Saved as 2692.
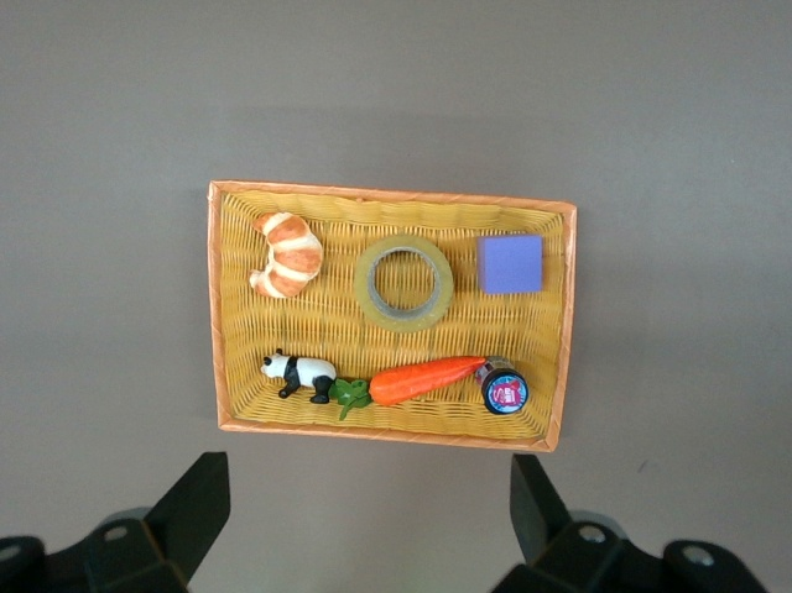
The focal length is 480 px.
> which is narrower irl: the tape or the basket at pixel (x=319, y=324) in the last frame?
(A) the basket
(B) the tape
(B) the tape
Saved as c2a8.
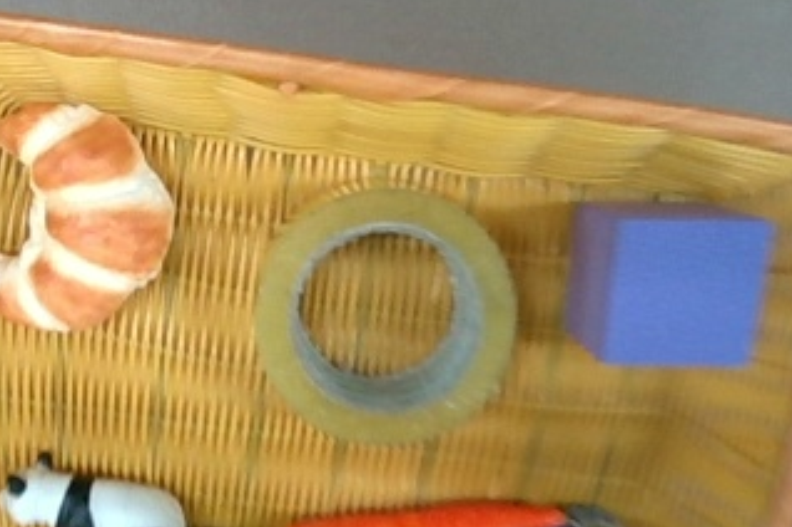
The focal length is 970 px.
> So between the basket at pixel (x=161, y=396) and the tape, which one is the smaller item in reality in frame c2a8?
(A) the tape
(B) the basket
(A) the tape
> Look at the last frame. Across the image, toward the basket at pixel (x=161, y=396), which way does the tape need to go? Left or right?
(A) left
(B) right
(A) left
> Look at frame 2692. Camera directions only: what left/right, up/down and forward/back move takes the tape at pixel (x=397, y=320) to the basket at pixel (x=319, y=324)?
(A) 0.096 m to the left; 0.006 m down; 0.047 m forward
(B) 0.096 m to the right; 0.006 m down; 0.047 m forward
(A) 0.096 m to the left; 0.006 m down; 0.047 m forward
